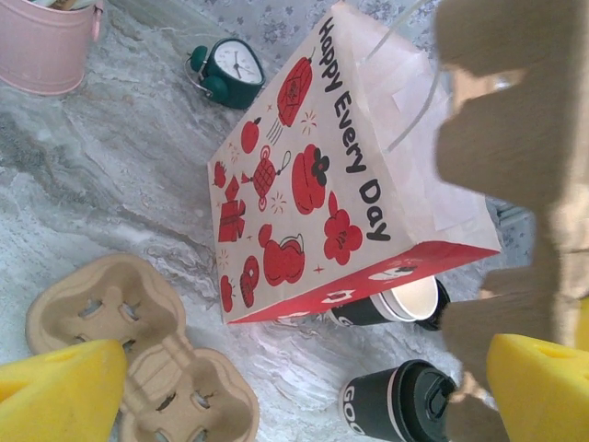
the teal alarm clock seen at (232, 78) grasp width = 0.10m
point-to-point distance the teal alarm clock seen at (232, 78)–the brown cup carrier seen at (187, 395) = 0.39m
the bag seen at (328, 220) observed depth = 0.28m
